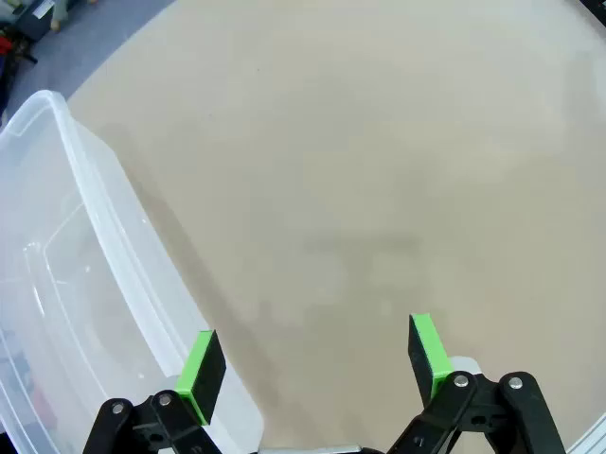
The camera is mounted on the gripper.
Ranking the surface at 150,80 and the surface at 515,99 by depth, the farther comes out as the surface at 150,80.
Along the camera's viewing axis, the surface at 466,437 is 0.214 m out.
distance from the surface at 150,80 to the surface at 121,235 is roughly 0.198 m
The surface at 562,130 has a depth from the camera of 0.228 m.
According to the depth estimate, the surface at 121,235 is 0.185 m from the camera.
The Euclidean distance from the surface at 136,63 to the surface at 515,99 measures 0.372 m.
